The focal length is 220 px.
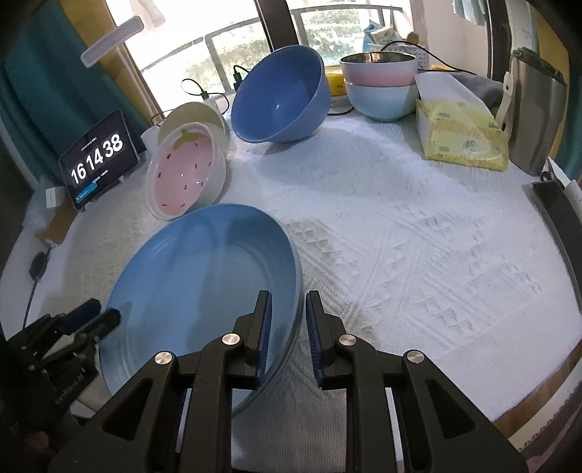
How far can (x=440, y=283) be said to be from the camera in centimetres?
13.6

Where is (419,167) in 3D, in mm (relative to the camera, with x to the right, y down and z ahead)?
(150, -79, 214)

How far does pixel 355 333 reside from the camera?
13.7cm

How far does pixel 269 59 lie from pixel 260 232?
297 millimetres

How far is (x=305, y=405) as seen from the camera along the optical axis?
11.5 centimetres

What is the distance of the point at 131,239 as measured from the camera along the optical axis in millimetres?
276

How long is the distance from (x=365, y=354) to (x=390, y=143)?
0.270 m

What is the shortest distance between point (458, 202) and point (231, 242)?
21.8 cm

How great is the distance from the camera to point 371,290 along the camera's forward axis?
0.152 metres

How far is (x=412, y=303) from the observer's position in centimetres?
13.6

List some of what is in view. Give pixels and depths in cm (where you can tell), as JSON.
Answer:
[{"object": "dark phone", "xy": [553, 204]}, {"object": "steel container", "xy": [538, 109]}, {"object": "large light-blue plate", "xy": [204, 277], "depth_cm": 17.1}, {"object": "tissue pack", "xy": [462, 135], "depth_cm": 17.8}, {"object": "dark blue bowl", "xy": [280, 98], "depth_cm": 32.2}, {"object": "cream bowl", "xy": [193, 113], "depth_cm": 26.2}]

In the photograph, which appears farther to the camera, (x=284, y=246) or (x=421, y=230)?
(x=421, y=230)

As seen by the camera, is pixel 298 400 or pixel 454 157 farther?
pixel 454 157

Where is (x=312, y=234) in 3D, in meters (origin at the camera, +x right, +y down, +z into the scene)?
(0.022, -0.002, 0.199)

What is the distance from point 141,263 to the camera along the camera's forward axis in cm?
18.2

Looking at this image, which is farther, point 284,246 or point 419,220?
point 419,220

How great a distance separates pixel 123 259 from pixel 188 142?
18.5 cm

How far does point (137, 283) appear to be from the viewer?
17.6cm
